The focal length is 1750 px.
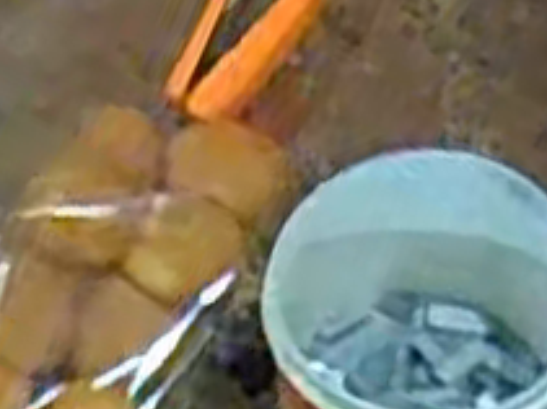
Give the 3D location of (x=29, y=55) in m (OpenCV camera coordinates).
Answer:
(-0.113, -0.070, 0.834)

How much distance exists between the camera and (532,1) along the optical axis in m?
0.84

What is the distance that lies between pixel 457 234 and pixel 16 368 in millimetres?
183

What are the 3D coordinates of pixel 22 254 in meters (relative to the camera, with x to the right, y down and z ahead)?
(-0.098, 0.020, 0.700)

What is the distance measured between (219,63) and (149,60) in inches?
1.69

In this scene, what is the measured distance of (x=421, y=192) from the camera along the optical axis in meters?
0.62

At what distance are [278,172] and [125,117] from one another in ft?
0.23

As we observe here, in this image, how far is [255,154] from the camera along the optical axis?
762 mm

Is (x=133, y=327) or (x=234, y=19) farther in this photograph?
(x=234, y=19)

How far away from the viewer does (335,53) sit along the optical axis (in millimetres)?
812

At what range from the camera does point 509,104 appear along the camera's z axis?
0.80 m

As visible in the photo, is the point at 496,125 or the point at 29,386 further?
the point at 496,125

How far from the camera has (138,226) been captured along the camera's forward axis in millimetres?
709

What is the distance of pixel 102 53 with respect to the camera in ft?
2.72

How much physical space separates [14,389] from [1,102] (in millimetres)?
178

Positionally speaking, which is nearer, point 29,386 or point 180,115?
point 29,386

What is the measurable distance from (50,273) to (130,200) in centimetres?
4.2

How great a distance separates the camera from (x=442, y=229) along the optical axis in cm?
62.5

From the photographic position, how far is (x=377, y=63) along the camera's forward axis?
31.97 inches

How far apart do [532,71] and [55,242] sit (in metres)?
0.24

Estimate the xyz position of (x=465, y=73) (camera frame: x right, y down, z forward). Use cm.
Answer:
(8.9, -6.1, 81.1)
